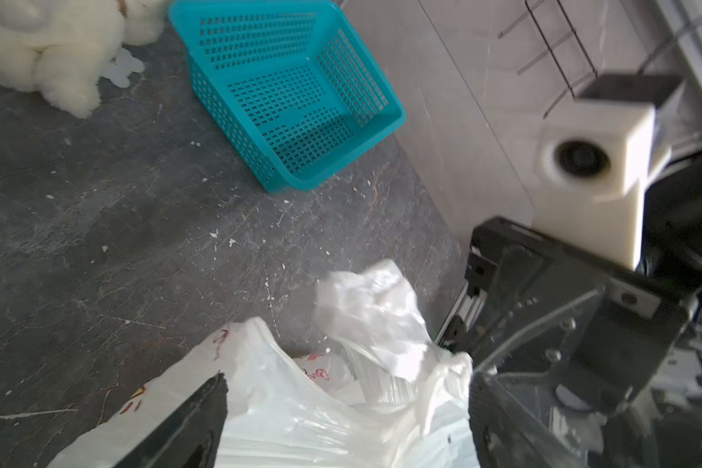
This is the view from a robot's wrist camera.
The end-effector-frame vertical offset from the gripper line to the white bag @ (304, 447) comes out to 63 mm down.
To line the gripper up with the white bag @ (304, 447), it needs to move 21 mm left.
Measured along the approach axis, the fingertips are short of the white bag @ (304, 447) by 18 mm.
